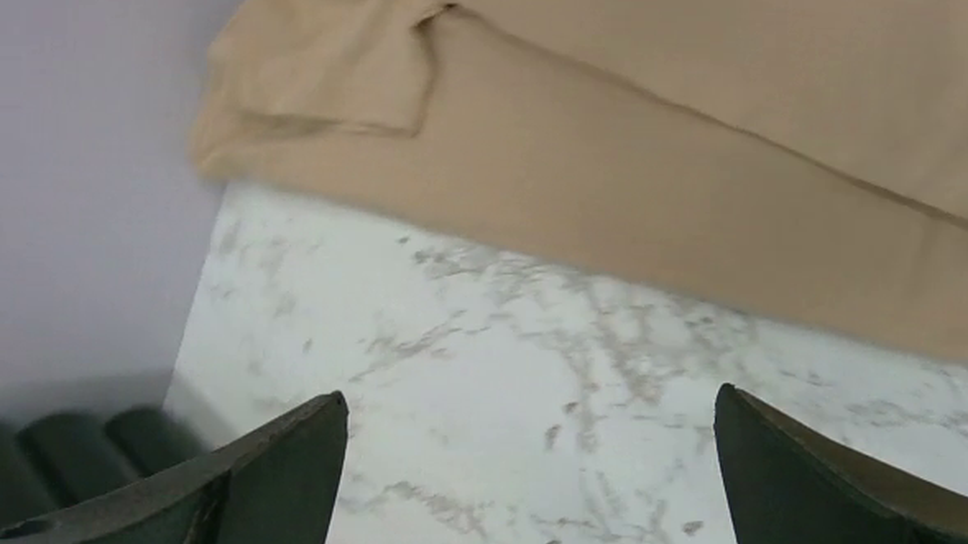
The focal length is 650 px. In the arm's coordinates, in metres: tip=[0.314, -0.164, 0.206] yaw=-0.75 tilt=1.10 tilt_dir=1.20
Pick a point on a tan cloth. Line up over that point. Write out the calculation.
Tan cloth: at (538, 158)
Going straight down, the gripper lands at: (766, 395)
Offset right in the picture ≈ -0.121 m
Offset up in the picture ≈ 0.136 m
Picture right, in the arm's axes = (cos(yaw), sin(yaw)) = (cos(-0.75), sin(-0.75)) = (0.732, -0.682)
Picture up, in the arm's axes = (-sin(yaw), cos(yaw)) = (0.682, 0.732)
Move = offset right × picture right + offset up × picture up = -0.121 × (0.732, -0.682) + 0.136 × (0.682, 0.732) = (0.004, 0.182) m
New position = tip + move = (0.314, -0.164) + (0.004, 0.182) = (0.318, 0.018) m
Distance to move = √(0.004² + 0.182²) = 0.182 m
Lined up to begin with (within 0.02 m)? 0.182 ≥ 0.02, so no
